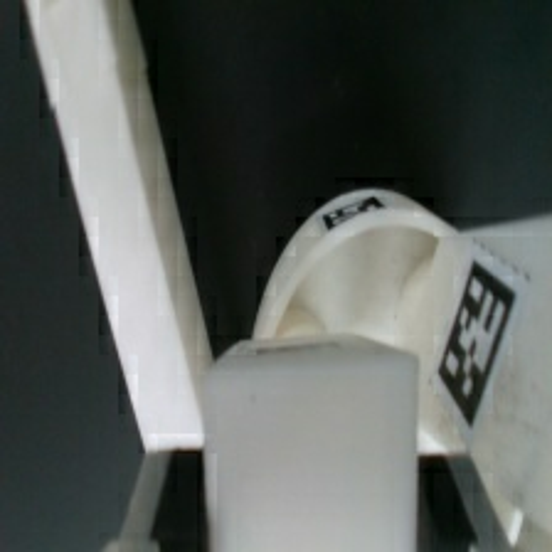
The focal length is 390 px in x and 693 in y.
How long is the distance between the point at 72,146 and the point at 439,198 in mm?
132

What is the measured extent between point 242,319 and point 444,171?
0.087 m

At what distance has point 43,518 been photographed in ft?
0.568

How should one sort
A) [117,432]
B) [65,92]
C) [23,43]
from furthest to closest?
[117,432] > [23,43] > [65,92]

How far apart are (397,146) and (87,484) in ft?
0.505

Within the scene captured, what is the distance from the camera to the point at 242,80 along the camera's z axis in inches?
5.84

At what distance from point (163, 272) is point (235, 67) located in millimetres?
53

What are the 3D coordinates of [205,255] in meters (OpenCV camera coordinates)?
(-0.030, -0.004, 0.157)

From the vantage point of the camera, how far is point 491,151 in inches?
6.02

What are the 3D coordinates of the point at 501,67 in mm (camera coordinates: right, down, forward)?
(84, -44, 149)

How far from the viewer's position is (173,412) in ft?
0.436

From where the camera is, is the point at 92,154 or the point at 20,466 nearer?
the point at 92,154

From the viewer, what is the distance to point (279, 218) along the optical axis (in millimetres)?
155

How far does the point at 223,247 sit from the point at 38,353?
0.268 ft

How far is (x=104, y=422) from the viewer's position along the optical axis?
0.167 meters

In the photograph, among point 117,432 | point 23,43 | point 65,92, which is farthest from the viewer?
point 117,432

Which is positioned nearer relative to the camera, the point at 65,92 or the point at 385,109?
the point at 65,92

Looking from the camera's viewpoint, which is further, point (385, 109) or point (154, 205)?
point (385, 109)

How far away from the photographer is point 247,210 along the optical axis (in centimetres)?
15.5

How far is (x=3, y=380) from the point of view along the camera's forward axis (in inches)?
6.45

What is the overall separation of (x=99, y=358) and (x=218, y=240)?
5.8cm

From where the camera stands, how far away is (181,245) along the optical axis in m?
0.149

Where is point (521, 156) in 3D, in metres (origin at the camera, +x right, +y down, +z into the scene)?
(0.095, -0.025, 0.153)
